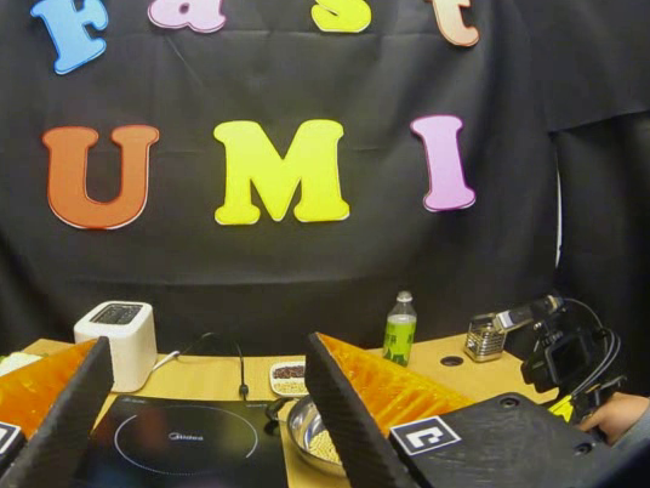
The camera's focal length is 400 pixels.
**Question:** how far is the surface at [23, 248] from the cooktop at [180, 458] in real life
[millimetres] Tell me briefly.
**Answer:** Roughly 737 millimetres in a straight line.

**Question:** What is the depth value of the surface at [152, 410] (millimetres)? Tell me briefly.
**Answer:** 502 millimetres, roughly.

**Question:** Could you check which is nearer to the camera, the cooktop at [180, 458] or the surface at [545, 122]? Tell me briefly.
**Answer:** The cooktop at [180, 458].

